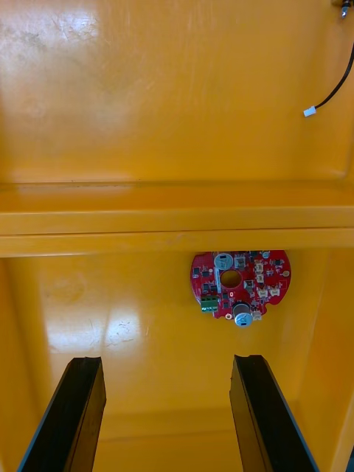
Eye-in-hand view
What's the camera depth reading for the red circuit board at (274,277) in mm? Reply in plain English.
Seen from the camera, the red circuit board at (274,277) lies at a depth of 263 millimetres.

Which of the two, the small green connector block at (206,304) or the yellow plastic bin at (114,151), is further from the camera? Reply in plain English.
For the small green connector block at (206,304) versus the yellow plastic bin at (114,151), the deeper object is the small green connector block.

Let's figure out how wide the small green connector block at (206,304) is. [mm] Reply in plain English.
From the image, the width of the small green connector block at (206,304) is estimated at 15 millimetres.

